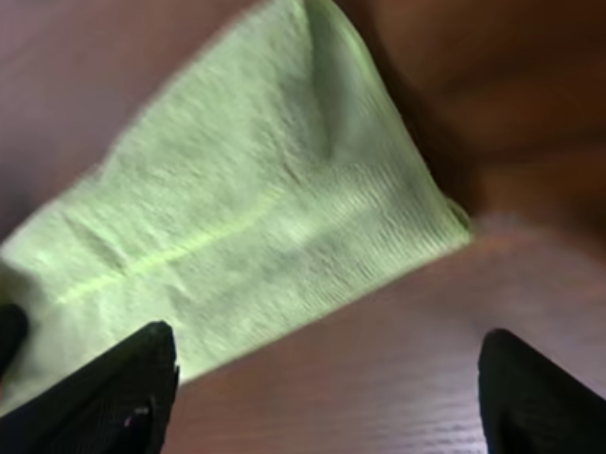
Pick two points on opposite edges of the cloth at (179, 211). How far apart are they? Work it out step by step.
Physical size ≈ 10.8 cm
Edge pixels: (134, 123), (250, 351)
Size in the image = √((250 - 134)² + (351 - 123)²) = 256 px
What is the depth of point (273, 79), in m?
0.158
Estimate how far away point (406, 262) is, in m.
0.156
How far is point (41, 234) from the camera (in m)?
0.250
